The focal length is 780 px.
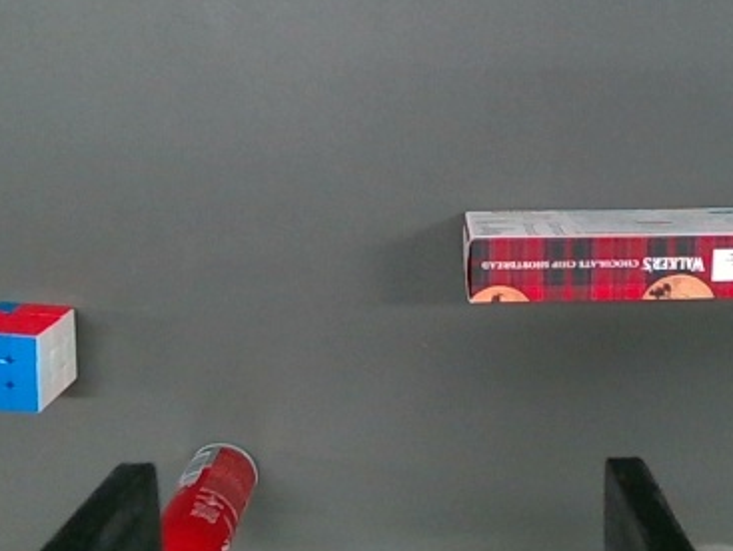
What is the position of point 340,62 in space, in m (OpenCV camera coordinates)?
(-0.017, -0.143, 0.512)

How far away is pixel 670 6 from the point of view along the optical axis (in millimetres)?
485

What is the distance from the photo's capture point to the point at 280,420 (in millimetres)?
584

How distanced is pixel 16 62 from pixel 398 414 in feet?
1.174

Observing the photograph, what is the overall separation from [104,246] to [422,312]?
0.745 feet

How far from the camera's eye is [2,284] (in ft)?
1.873

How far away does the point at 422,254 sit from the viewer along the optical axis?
54.3 cm

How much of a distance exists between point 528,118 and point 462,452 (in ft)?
0.817

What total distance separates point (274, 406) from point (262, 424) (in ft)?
0.056

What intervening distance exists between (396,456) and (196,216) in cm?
22.7

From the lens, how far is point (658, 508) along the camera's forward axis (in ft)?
0.408

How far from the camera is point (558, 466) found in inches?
22.75

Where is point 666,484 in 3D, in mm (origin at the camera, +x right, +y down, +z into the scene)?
(225, 156, 575)

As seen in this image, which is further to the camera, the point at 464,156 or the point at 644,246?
the point at 464,156

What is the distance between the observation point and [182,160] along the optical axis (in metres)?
0.538

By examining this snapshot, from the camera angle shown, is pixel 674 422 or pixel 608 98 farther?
pixel 674 422

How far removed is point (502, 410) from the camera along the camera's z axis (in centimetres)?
56.9

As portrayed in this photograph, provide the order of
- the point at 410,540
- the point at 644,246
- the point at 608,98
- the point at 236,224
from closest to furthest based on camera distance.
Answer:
1. the point at 644,246
2. the point at 608,98
3. the point at 236,224
4. the point at 410,540

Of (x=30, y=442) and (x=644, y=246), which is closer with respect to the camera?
(x=644, y=246)

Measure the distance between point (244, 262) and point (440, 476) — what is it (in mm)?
214

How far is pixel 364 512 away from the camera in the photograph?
0.599 m

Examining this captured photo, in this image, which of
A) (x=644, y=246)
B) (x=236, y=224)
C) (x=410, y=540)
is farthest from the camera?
(x=410, y=540)

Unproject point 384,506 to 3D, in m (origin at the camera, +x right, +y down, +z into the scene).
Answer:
(0.015, 0.172, 0.596)
